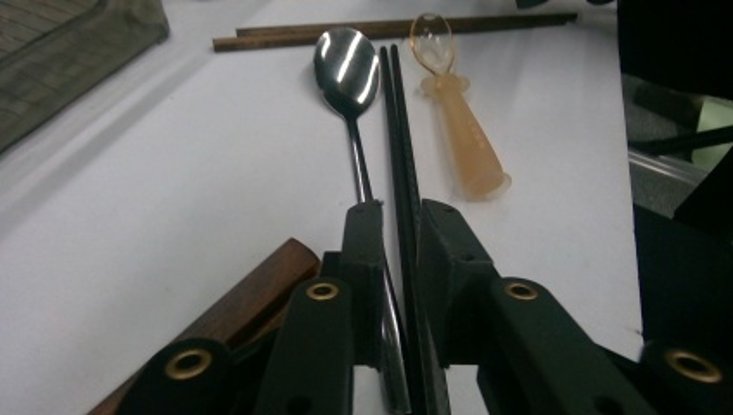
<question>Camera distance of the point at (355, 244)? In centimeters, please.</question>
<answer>About 8.3 centimeters.</answer>
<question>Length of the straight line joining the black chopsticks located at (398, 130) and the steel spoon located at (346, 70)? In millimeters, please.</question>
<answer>About 42 millimeters.</answer>
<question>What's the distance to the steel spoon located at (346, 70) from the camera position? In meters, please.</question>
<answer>About 0.192 meters.</answer>
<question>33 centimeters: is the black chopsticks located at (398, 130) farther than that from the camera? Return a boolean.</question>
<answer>False</answer>
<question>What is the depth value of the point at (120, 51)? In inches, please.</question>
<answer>About 7.2 inches.</answer>
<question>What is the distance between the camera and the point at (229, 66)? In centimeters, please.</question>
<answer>About 20.2 centimeters.</answer>
